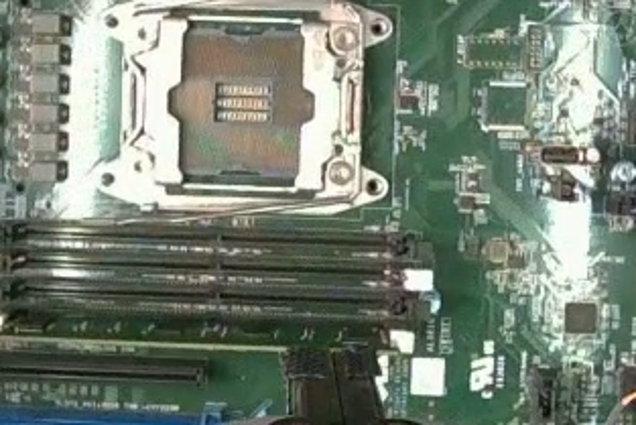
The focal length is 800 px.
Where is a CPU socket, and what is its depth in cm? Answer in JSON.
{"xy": [242, 82], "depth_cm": 28.4}
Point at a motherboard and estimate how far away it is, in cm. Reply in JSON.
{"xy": [194, 127], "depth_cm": 28.4}
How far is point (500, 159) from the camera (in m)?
0.284
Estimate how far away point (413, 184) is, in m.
0.285
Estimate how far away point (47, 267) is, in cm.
28.6
